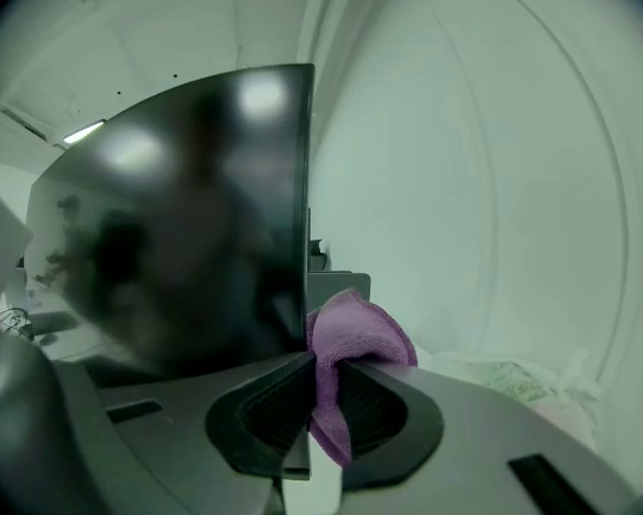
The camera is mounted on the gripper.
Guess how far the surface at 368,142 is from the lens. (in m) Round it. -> about 1.08 m
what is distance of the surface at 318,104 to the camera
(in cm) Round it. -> about 214 cm
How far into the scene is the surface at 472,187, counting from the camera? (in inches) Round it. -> about 16 in
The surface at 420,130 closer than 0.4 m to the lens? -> no
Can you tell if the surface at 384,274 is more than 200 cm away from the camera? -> no
